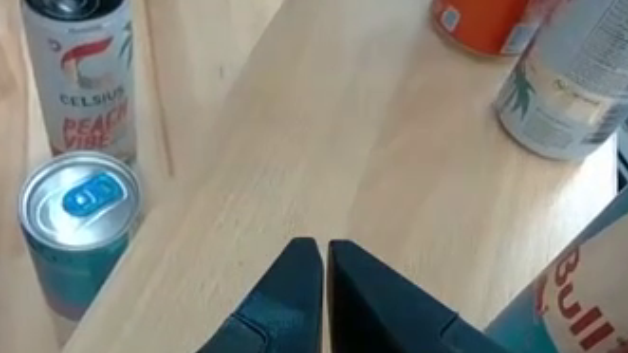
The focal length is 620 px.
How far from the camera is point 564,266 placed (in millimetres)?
174

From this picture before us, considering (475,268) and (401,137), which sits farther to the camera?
(401,137)

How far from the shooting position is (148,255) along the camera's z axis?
0.24m

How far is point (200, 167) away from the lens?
26.8cm

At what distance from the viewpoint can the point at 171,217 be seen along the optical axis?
25.0cm

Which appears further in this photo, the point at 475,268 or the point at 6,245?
the point at 6,245

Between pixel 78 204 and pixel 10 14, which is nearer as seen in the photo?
pixel 78 204

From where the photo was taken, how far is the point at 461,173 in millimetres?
297

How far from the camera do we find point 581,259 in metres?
0.17

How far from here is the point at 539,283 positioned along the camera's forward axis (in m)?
0.19

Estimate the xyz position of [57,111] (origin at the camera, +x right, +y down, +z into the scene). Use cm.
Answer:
(-14.8, -3.8, 34.6)

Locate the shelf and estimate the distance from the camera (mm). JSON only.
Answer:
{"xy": [300, 131], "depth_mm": 293}

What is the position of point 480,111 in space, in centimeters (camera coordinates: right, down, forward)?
(8.7, -3.5, 32.7)

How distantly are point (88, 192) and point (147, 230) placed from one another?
0.133ft

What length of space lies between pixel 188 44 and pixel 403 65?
0.831 feet

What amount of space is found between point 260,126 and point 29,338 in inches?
7.61

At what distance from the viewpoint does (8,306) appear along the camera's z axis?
35.8 cm

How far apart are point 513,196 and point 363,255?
0.700 feet
